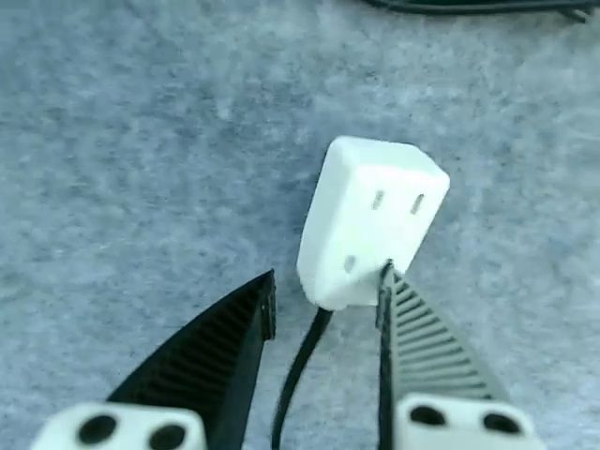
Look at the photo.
[request] Pixel 505,205 — depth? Answer in mm. Roughly is fine.
[reply] 120
[request] Which has the larger distance to the camera, pixel 329,185 or pixel 32,163?
[reply] pixel 32,163
[request] Pixel 510,30 is how far from the camera? Answer in mm. Roughly is fine.
[reply] 97
[request] camera to pixel 499,22 distance pls
Answer in mm. Roughly is fine.
[reply] 96
